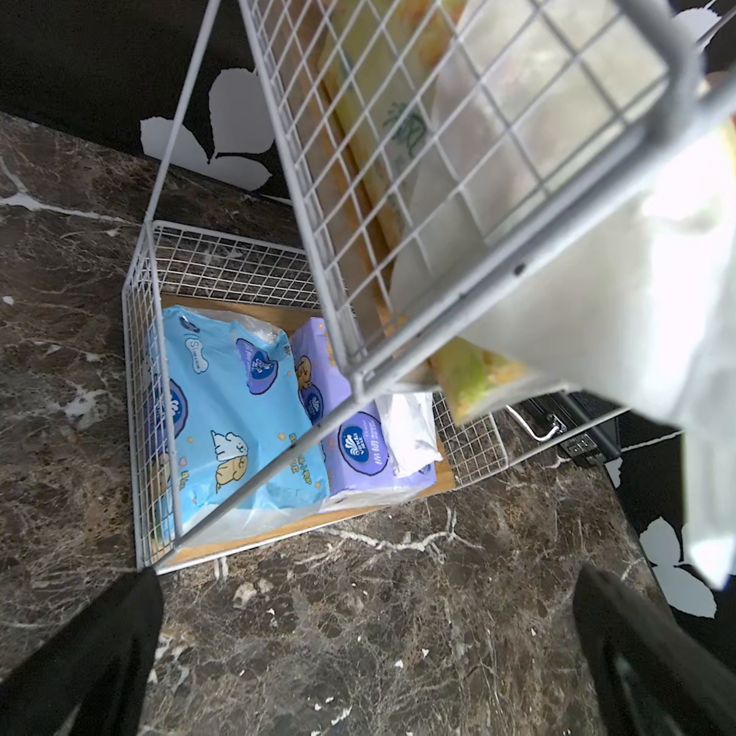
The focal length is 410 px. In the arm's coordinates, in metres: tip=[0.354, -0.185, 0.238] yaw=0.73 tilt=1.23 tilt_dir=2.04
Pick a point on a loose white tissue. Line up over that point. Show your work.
Loose white tissue: pixel (722, 356)
Where the gripper would land: (148, 662)
Gap right in the image ≈ 0.008 m
Gap up in the image ≈ 0.017 m
Image right, in the arm's axes = (cos(yaw), sin(yaw)) = (cos(0.73), sin(0.73)) = (0.745, 0.667)
Image up, in the arm's axes = (-sin(yaw), cos(yaw)) = (-0.667, 0.745)
Move = gap right · image right + gap up · image up = 0.008 · (0.745, 0.667) + 0.017 · (-0.667, 0.745) = (-0.005, 0.018) m
Target = tip + move = (0.354, -0.185) + (-0.005, 0.018) = (0.349, -0.167) m
Distance to move = √((-0.005)² + 0.018²) = 0.019 m
Lined up to begin with (within 0.02 m)? 0.019 < 0.02, so yes
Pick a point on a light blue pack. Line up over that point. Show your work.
Light blue pack: pixel (232, 406)
Where the gripper would land: (148, 662)
Gap right in the image ≈ -0.004 m
Gap up in the image ≈ 0.123 m
Image right, in the arm's axes = (cos(yaw), sin(yaw)) = (cos(0.73), sin(0.73)) = (0.745, 0.667)
Image up, in the arm's axes = (-sin(yaw), cos(yaw)) = (-0.667, 0.745)
Move = gap right · image right + gap up · image up = -0.004 · (0.745, 0.667) + 0.123 · (-0.667, 0.745) = (-0.085, 0.089) m
Target = tip + move = (0.354, -0.185) + (-0.085, 0.089) = (0.269, -0.096) m
Distance to move = √((-0.085)² + 0.089²) = 0.123 m
Lined up to begin with (within 0.02 m)? 0.123 ≥ 0.02, so no
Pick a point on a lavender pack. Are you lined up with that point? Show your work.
Lavender pack: pixel (352, 440)
Where the gripper would land: (148, 662)
Gap right in the image ≈ 0.081 m
Gap up in the image ≈ 0.122 m
Image right, in the arm's axes = (cos(yaw), sin(yaw)) = (cos(0.73), sin(0.73)) = (0.745, 0.667)
Image up, in the arm's axes = (-sin(yaw), cos(yaw)) = (-0.667, 0.745)
Move = gap right · image right + gap up · image up = 0.081 · (0.745, 0.667) + 0.122 · (-0.667, 0.745) = (-0.021, 0.145) m
Target = tip + move = (0.354, -0.185) + (-0.021, 0.145) = (0.333, -0.040) m
Distance to move = √((-0.021)² + 0.145²) = 0.147 m
Lined up (within 0.02 m)? 0.147 ≥ 0.02, so no
